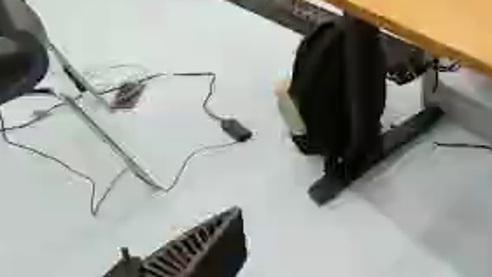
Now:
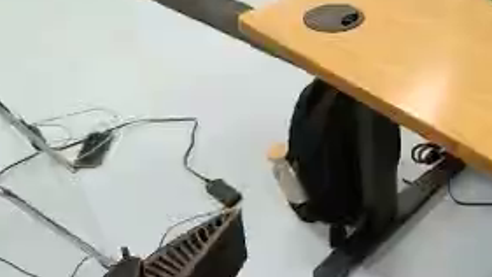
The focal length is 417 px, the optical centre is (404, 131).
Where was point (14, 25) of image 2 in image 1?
out of view
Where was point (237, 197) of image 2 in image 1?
[248, 134]
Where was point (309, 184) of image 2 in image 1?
[307, 117]
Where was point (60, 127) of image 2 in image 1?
[99, 77]
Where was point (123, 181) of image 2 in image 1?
[153, 118]
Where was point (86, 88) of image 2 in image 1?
[119, 48]
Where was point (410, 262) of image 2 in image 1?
[390, 186]
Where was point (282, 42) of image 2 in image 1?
out of view
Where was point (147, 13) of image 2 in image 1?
out of view
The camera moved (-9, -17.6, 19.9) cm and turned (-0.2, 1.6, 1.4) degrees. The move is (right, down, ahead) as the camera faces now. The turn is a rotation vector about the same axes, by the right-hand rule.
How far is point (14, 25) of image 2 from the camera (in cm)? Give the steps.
Match in image 1: out of view, so can't triangulate
Depth ≈ 197.5 cm
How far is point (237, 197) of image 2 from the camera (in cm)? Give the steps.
Match in image 1: (248, 134)
Lens distortion: small
With the camera's turn undone = (248, 134) rotated by (0.2, -1.6, -1.4) degrees = (235, 137)
Parallax in y = 137 - 197 = -60 px
Pixels from centre = 137 - 131 = 6 px
Depth = (focal length × move down - pixels from centre × move ahead) / parallax = (417 × (-17.6) - 6 × 19.9) / (-60) = (-7339.2 - 119.4) / (-60) = -7458.6 / (-60) = 124.3 cm
